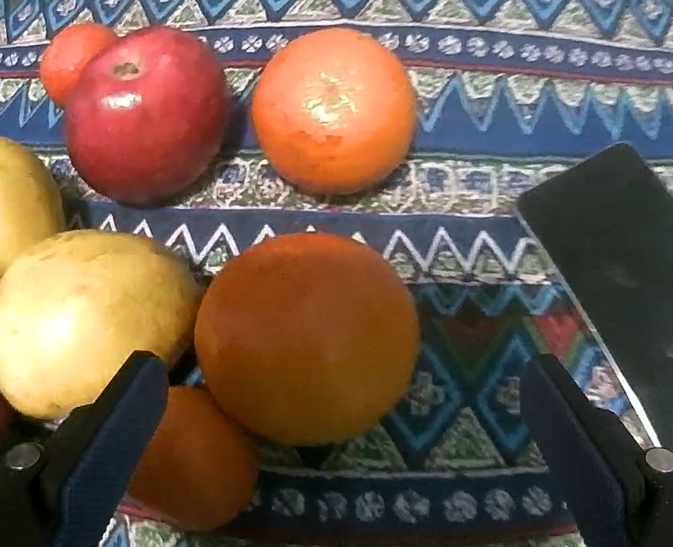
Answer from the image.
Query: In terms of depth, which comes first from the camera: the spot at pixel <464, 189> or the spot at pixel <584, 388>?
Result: The spot at pixel <584, 388>.
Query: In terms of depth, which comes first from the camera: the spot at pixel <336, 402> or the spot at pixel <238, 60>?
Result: The spot at pixel <336, 402>.
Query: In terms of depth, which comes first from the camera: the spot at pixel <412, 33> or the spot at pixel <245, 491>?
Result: The spot at pixel <245, 491>.
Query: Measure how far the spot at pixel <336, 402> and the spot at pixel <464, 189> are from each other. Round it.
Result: 11 cm.
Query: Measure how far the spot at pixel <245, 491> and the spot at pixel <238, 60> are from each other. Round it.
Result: 20 cm.
